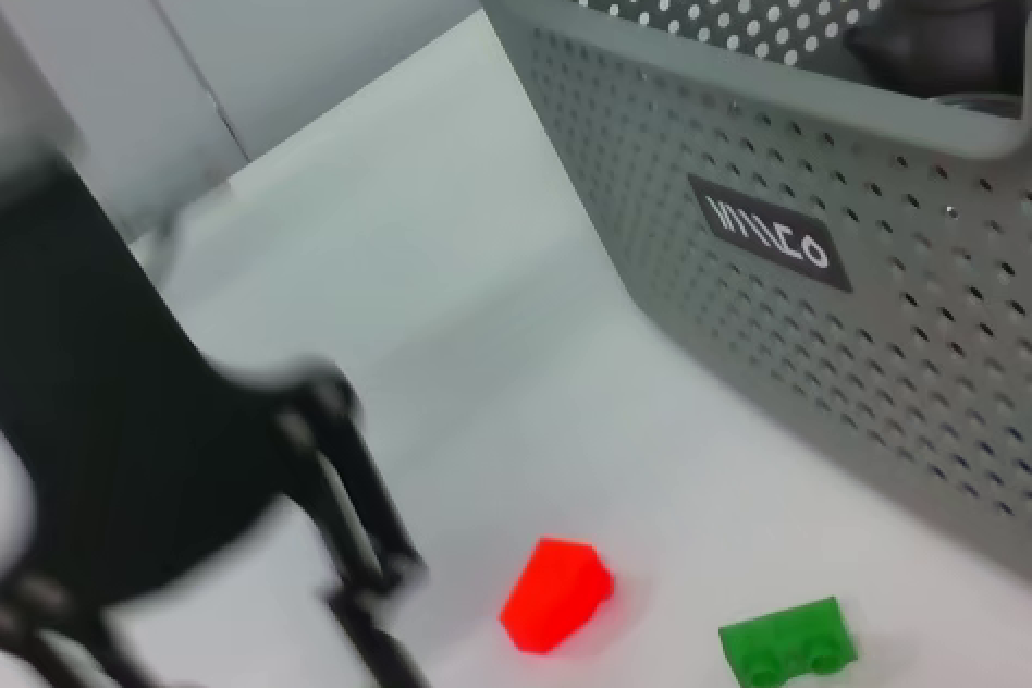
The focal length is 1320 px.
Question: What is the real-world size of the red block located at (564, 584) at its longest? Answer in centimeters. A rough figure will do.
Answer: 4 cm.

